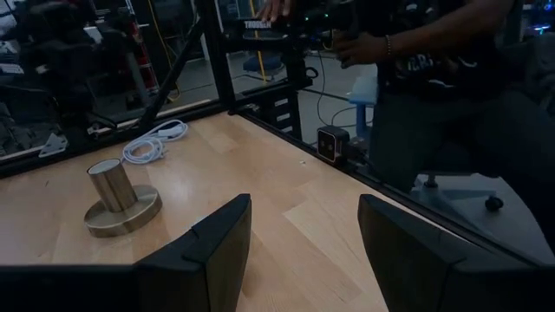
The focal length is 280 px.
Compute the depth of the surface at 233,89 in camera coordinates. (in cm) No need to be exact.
78
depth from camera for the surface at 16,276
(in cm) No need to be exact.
3
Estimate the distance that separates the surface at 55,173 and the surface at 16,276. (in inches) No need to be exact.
26
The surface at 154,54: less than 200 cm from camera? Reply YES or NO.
NO
